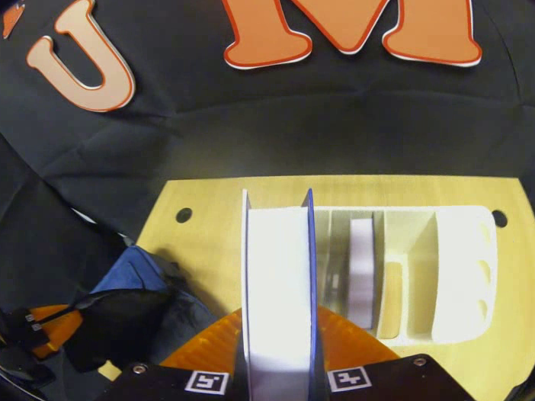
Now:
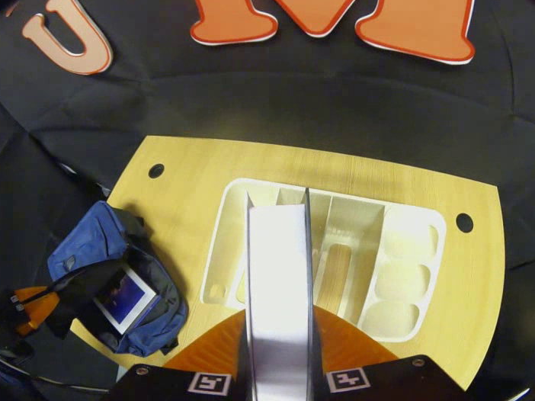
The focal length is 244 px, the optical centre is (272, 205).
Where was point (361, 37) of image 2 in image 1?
[388, 51]
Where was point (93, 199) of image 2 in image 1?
[119, 249]
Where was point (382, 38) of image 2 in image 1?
[406, 49]
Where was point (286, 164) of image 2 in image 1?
[320, 192]
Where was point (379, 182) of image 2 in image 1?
[413, 196]
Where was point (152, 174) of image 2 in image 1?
[179, 218]
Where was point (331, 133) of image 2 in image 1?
[362, 154]
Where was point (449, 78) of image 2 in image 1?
[464, 80]
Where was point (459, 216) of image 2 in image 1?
[494, 213]
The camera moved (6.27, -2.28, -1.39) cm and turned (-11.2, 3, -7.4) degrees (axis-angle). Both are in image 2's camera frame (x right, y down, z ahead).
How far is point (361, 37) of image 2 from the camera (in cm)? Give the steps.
Match in image 1: (388, 51)
Lens distortion: too large to triangulate
Depth ≈ 20.4 cm
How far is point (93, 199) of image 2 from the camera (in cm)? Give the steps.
Match in image 1: (119, 249)
Lens distortion: too large to triangulate
Depth ≈ 87.7 cm
